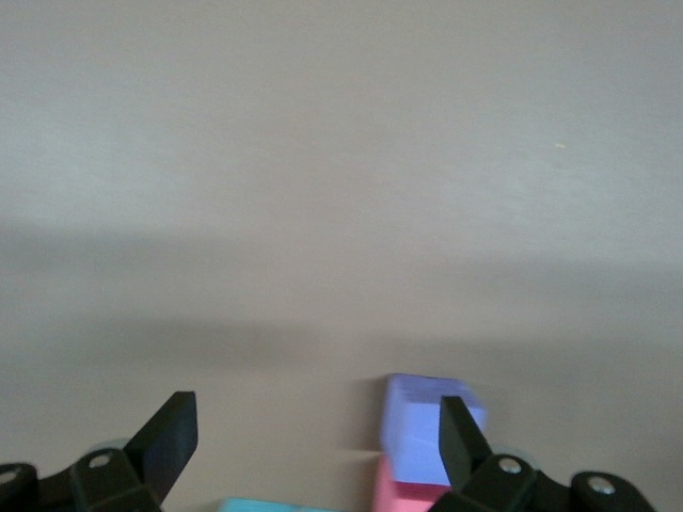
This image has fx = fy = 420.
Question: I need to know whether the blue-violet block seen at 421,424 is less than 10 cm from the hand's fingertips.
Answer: no

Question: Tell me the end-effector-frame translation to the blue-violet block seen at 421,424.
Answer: 6.4 cm to the right; 6.5 cm down; 12.4 cm forward

